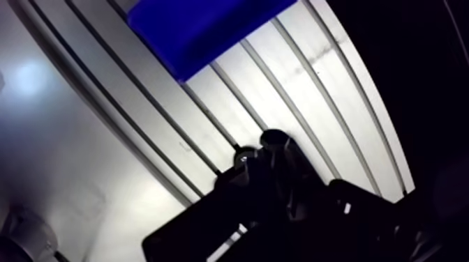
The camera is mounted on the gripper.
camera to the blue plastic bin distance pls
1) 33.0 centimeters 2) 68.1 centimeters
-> 1
